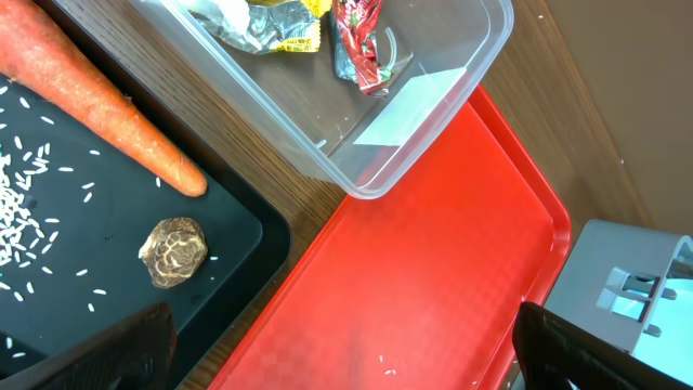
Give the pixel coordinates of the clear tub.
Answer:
[434, 137]

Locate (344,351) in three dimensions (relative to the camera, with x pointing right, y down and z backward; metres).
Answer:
(-0.002, 0.140, -0.315)

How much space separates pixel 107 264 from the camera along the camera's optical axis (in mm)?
226

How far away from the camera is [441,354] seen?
37.4 centimetres

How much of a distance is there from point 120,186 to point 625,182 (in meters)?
0.65

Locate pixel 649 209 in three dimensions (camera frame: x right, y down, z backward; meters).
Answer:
(0.497, 0.022, -0.571)

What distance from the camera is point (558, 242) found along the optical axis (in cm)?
44.9

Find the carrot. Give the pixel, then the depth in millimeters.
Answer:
[103, 114], 197 millimeters

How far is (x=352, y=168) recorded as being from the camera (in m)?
0.24

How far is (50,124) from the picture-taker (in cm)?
20.8

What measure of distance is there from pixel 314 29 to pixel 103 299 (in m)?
0.23

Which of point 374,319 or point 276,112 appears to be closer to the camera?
point 276,112

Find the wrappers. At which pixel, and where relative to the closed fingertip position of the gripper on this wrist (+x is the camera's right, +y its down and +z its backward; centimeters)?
(363,49), offset (1.4, -15.4, -19.2)

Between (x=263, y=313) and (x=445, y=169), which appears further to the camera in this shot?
(x=445, y=169)

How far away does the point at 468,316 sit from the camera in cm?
38.8

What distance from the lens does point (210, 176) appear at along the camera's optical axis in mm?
251

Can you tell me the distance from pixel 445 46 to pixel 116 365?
11.69 inches

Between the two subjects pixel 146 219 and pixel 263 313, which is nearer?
pixel 146 219

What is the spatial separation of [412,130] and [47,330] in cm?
25.9

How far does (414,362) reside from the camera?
356 mm
